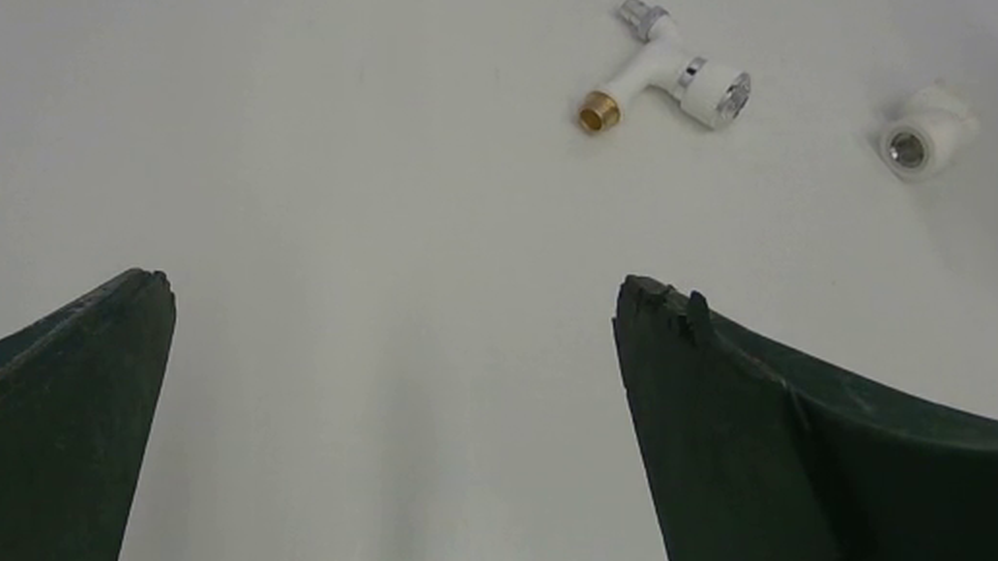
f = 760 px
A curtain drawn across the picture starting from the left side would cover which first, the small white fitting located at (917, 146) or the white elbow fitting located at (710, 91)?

the white elbow fitting

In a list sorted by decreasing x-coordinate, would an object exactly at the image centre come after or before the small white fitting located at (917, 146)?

after

